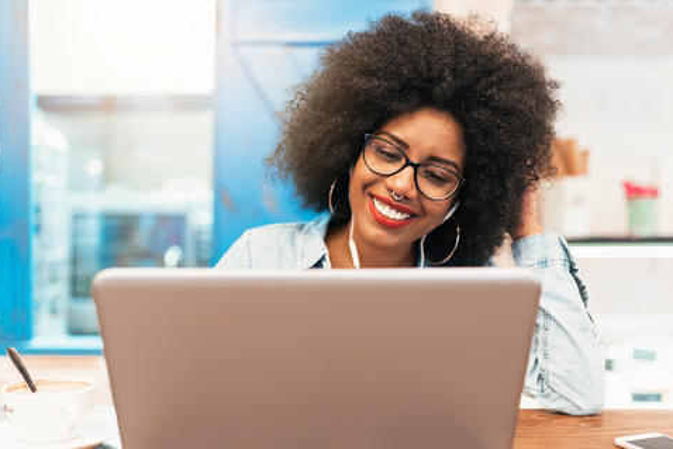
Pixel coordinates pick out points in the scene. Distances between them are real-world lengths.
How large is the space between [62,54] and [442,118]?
4.34 m

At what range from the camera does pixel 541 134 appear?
1.46 m

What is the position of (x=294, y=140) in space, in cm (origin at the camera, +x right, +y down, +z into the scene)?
(-10, -20, 160)

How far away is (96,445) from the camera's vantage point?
2.60 ft

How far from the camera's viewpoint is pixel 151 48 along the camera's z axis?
4.90 metres

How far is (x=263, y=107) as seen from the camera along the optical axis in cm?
273

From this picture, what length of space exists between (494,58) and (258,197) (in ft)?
4.84

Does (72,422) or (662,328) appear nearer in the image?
(72,422)

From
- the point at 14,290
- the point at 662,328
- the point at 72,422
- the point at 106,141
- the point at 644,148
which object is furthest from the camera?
the point at 106,141

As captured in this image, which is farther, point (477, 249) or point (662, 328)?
point (662, 328)

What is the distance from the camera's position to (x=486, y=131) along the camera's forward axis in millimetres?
1421

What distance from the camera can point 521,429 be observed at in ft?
3.00

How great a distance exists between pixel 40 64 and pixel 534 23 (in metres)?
3.58

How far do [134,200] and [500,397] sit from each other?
489 centimetres

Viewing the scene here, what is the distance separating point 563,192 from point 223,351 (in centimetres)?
219

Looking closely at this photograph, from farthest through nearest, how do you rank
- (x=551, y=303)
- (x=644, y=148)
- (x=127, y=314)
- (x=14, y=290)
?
(x=644, y=148) > (x=14, y=290) > (x=551, y=303) > (x=127, y=314)

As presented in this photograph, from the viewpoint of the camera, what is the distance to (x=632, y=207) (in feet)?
8.07

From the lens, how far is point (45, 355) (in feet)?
9.71

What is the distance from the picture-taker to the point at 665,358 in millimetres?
1895

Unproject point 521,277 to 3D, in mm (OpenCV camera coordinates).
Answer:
(179, 52, 650)

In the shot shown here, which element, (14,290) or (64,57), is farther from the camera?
(64,57)

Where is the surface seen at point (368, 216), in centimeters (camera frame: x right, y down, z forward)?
(7, -2, 141)

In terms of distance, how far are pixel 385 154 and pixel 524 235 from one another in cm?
32
